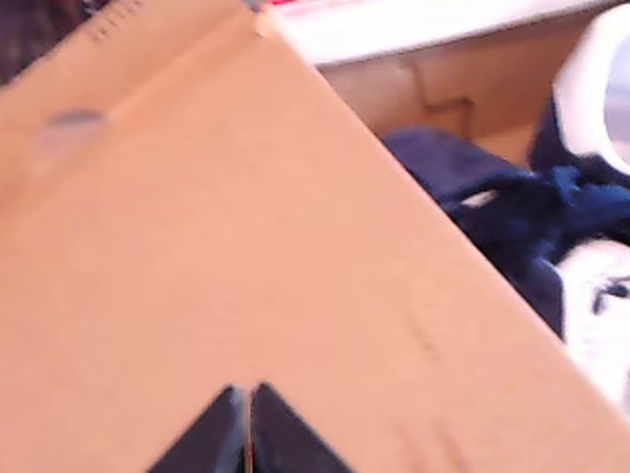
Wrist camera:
### When you look at this picture and think about how far things are from the camera, which would you say is nearer, pixel (219, 292) or pixel (350, 439)?
Pixel (350, 439).

### Could you estimate how far pixel (479, 223) is from the camera?
33.8 cm.

### What depth would a depth sensor at the camera report for pixel (202, 273)?
31.3 cm.

### State how much farther from the camera pixel (568, 126) is than pixel (190, 336).
10.2 cm.

### Please determine how far apart pixel (202, 273) and pixel (479, 223) are.
10.2 cm.

### How far is pixel (519, 275) from where the picture was taken?
30.4 cm.

### How far would I have to move to get from pixel (190, 336) to pixel (219, 292) in a straight line?
1.8 cm.

